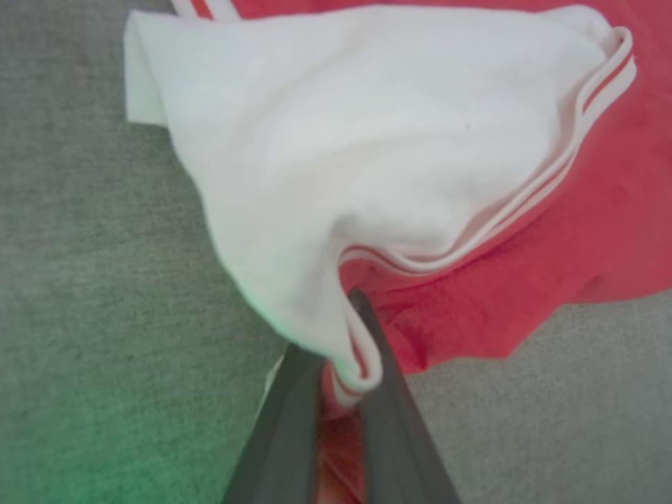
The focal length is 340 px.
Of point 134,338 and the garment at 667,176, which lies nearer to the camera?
point 134,338
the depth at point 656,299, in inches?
approx. 5.2 in
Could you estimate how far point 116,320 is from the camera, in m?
approx. 0.074 m
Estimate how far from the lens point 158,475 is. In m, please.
approx. 0.076 m
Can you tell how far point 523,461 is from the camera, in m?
approx. 0.110 m
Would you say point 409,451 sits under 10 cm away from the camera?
yes
